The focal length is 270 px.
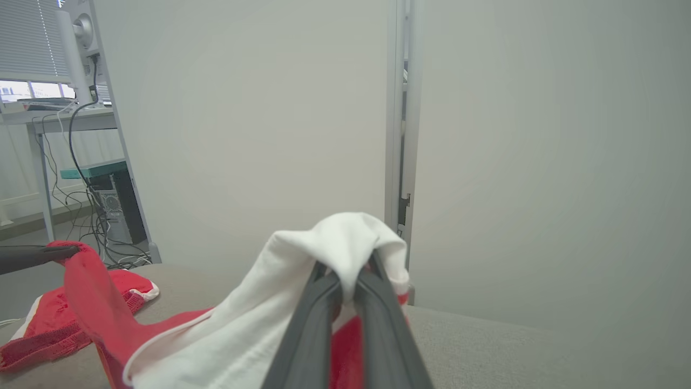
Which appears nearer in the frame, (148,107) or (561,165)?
(561,165)

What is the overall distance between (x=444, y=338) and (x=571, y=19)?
1.943 ft

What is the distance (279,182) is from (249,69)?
12.33 inches

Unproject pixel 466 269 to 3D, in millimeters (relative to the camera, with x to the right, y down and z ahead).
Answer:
(303, 186, 656)

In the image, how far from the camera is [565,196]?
53.5 centimetres

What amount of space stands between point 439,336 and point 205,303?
1.275 ft

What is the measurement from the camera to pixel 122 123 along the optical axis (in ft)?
3.017

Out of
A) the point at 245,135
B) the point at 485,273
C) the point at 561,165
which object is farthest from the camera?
the point at 245,135

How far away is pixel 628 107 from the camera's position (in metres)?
0.459

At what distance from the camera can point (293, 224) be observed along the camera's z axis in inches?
31.18

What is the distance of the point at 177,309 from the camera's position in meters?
0.449

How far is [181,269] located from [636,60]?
3.254 ft

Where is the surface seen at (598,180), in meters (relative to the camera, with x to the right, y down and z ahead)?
(0.499, -0.028, 0.506)

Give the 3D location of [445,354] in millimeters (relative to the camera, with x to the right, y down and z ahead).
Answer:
(136, 215, 354)

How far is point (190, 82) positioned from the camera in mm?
777

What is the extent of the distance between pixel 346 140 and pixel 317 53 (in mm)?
215

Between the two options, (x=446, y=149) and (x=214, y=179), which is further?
(x=214, y=179)

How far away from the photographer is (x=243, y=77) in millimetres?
714

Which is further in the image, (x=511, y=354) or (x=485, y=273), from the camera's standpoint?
(x=485, y=273)

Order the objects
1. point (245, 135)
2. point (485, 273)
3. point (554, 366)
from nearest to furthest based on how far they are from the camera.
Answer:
point (554, 366) < point (485, 273) < point (245, 135)

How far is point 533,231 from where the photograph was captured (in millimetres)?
576

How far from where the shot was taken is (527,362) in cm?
33.9

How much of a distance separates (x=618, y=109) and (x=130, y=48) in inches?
50.05
